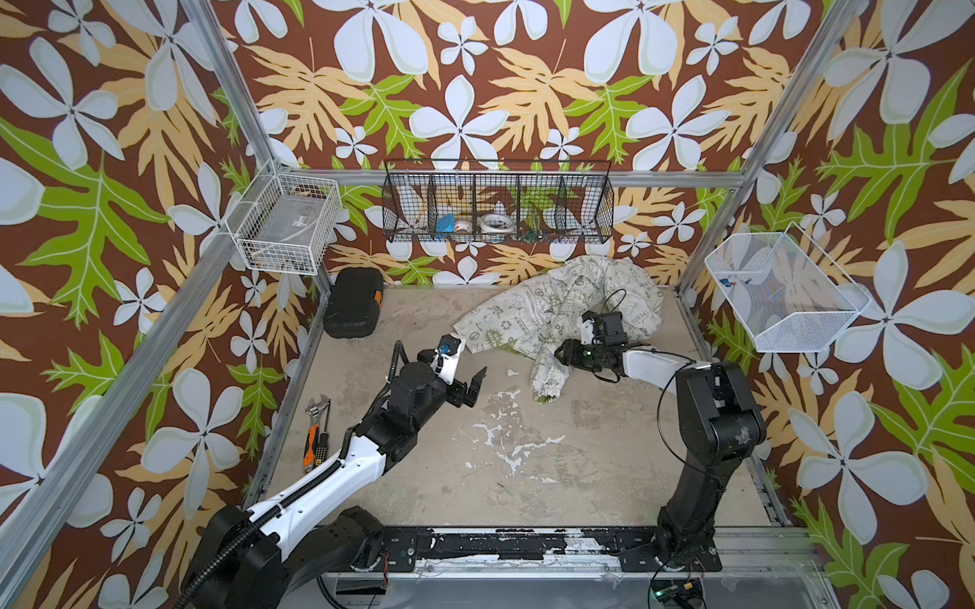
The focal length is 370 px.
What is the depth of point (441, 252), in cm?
117.2
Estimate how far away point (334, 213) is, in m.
0.93
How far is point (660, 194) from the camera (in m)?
1.01
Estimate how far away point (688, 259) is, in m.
1.19
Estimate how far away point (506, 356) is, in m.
1.07
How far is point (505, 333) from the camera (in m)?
1.07
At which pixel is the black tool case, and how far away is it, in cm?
(355, 298), 114.4 cm
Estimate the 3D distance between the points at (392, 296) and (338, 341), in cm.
23.2
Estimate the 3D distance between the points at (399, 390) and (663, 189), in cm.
87.6
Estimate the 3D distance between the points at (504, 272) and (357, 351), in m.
0.52
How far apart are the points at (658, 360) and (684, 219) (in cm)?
62.8
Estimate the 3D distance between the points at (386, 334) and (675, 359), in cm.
78.8
